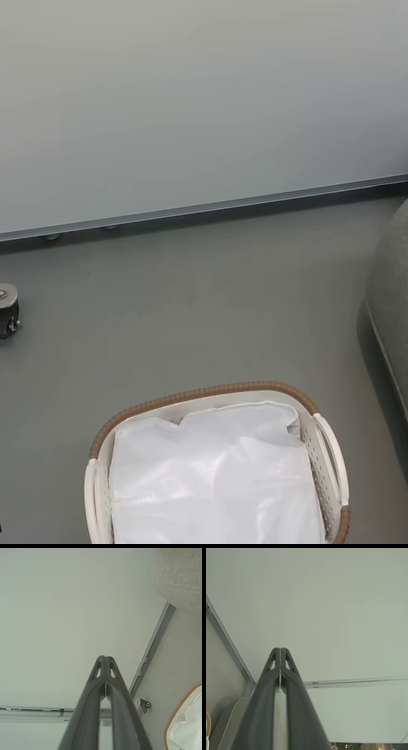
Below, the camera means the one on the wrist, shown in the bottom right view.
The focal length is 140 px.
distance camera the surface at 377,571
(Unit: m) About 0.546 metres.
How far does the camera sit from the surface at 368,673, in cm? About 86.7 centimetres.
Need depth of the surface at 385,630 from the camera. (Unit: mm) About 693 millimetres.
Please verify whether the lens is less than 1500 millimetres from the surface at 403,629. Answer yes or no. Yes.
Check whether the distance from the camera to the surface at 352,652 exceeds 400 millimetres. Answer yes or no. Yes.
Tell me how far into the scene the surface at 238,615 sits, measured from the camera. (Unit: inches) About 23.6 inches.
